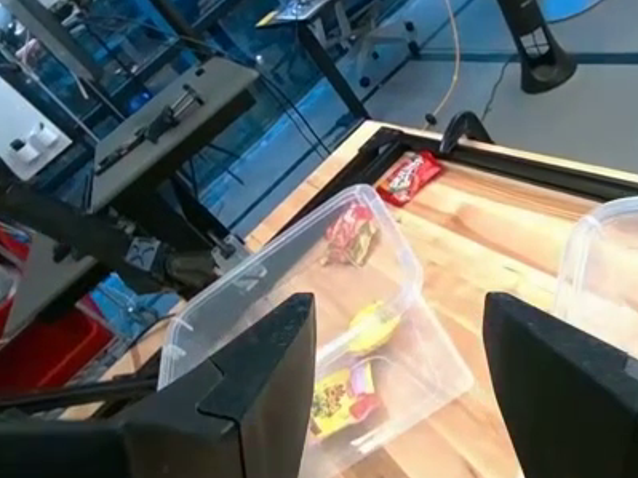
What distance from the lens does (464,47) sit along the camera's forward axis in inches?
119.68

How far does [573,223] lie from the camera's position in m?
0.504

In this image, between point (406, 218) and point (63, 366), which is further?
point (63, 366)

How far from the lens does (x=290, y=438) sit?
0.082m

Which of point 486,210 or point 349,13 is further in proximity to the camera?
point 349,13

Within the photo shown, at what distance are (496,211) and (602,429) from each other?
55.5 cm

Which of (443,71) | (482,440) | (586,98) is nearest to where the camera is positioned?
(482,440)

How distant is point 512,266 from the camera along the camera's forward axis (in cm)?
51.6

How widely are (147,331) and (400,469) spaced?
576 mm

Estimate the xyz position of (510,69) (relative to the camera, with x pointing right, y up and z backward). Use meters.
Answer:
(0.991, 0.873, -2.568)

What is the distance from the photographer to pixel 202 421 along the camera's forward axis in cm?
5.8

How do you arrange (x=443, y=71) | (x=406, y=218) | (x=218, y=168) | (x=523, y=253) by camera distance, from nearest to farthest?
(x=523, y=253)
(x=406, y=218)
(x=443, y=71)
(x=218, y=168)

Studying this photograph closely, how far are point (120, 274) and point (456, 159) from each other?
1.513 ft

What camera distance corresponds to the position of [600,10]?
243.5 cm

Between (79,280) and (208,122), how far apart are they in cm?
44.3

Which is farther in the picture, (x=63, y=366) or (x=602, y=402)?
(x=63, y=366)

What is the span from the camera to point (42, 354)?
2.242 meters

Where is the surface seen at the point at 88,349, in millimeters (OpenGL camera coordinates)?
(-970, -466, -2279)

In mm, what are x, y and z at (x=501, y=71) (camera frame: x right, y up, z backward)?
(954, 876, -2607)

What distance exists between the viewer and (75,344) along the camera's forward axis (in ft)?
7.526

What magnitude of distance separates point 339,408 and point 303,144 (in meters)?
2.976

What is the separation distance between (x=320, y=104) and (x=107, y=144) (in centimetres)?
233.4

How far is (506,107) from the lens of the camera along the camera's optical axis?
7.697 feet
